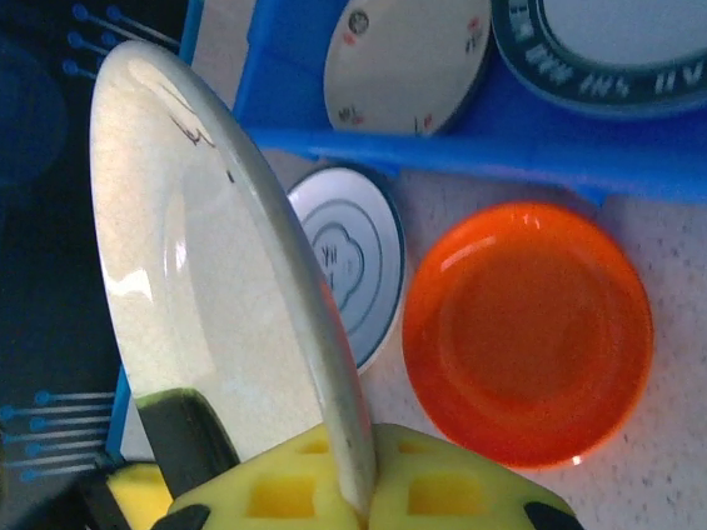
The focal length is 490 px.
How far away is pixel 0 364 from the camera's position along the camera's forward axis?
0.637 meters

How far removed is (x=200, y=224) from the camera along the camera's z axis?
146 millimetres

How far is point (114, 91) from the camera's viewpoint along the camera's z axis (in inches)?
4.98

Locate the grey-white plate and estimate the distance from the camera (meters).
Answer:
(350, 264), 0.395 meters

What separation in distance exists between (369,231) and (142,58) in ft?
0.954

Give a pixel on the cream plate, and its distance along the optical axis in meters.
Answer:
[207, 289], 0.155 meters

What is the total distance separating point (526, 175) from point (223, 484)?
0.177 m

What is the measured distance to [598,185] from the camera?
18.5 cm

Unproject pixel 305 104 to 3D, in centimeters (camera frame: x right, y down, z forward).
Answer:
(-3.9, -13.1, 40.1)

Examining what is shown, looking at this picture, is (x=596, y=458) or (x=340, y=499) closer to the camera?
(x=340, y=499)

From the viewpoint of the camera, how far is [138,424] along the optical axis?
0.654 metres

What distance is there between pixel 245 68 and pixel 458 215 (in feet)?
0.640

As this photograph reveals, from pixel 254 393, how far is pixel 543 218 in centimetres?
19.6

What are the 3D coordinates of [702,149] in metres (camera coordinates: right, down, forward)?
(0.169, -0.056, 0.233)

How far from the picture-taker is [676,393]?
231 mm

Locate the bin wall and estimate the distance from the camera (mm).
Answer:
(494,158), 206 mm

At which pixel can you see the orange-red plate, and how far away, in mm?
(526, 333), 285 mm

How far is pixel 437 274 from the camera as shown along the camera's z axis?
0.324 m

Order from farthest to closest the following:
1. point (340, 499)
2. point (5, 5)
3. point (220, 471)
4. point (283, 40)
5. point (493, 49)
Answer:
point (5, 5)
point (283, 40)
point (493, 49)
point (220, 471)
point (340, 499)

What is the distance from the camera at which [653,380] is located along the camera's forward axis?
0.782 ft

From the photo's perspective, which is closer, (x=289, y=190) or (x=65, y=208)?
(x=289, y=190)
